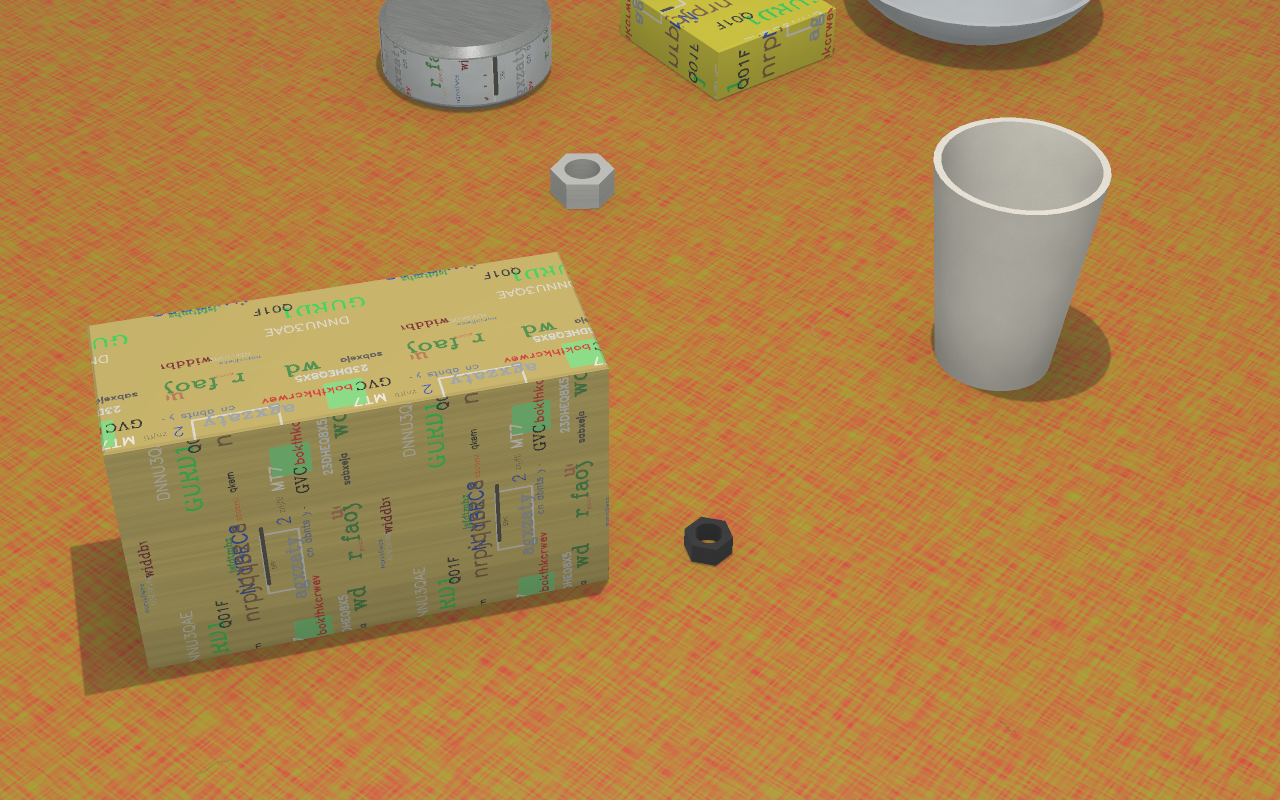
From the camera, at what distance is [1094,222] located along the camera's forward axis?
0.779 metres

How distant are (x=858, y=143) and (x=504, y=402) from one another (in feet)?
1.163

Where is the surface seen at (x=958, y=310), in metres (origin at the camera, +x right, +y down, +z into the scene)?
(0.127, -0.036, 0.805)

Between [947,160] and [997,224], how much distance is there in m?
0.048

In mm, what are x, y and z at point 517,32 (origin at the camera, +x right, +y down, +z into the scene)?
(-59, -178, 976)

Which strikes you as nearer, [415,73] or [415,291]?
[415,291]

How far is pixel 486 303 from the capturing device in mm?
700

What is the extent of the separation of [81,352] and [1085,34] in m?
0.538

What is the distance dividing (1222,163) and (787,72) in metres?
0.217

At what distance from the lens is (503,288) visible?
70.7 centimetres

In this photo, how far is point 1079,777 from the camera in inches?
26.42

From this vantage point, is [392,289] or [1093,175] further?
[1093,175]

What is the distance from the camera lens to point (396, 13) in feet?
3.243

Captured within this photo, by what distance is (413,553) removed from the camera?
703 millimetres

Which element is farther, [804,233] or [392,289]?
[804,233]

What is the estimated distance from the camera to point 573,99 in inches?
39.19

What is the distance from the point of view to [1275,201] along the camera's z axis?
3.061 feet
